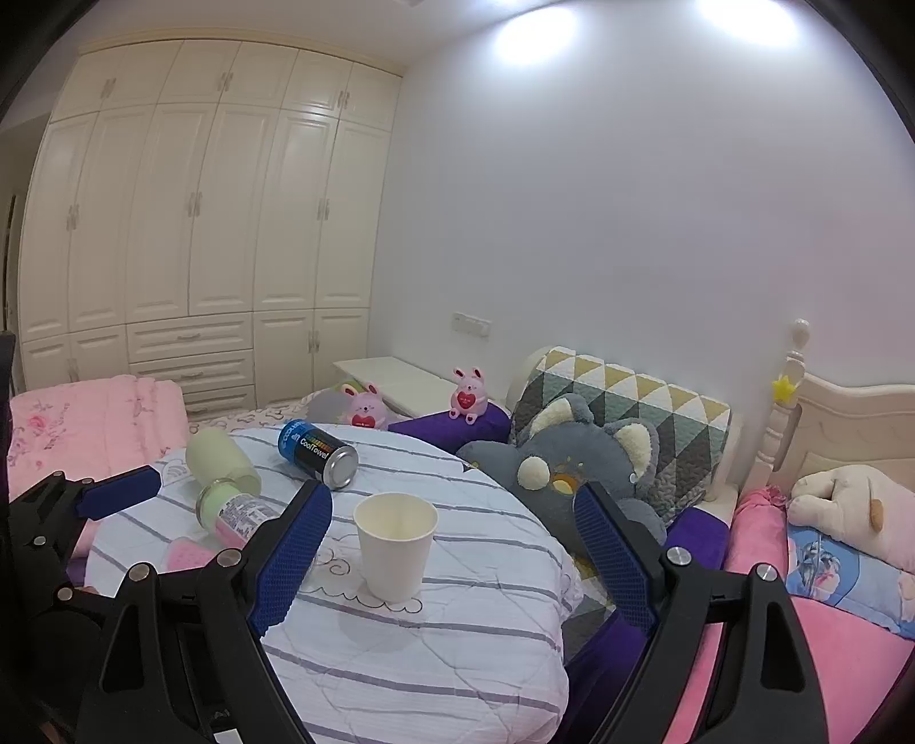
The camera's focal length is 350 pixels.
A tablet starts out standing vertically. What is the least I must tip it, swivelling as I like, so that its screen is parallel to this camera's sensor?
Approx. 15°.
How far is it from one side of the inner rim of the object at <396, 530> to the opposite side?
Approx. 68 mm.
